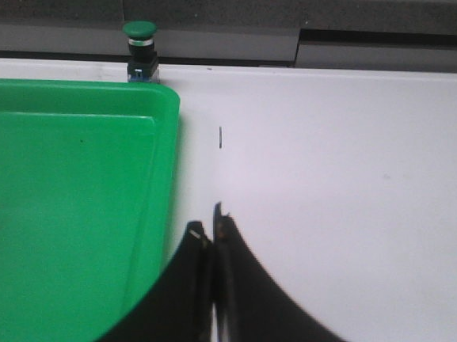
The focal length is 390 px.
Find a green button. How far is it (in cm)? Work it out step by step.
Pixel: (137, 29)
Opposite edges: (123, 30), (156, 30)
Size in the image = 156 - 123 = 33 px
Real size ≈ 3.6 cm
Depth = focal length × real size / size in the image = 390 × 3.6 / 33 = 42.5 cm
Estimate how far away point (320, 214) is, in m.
0.316
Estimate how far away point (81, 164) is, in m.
0.354
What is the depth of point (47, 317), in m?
0.238
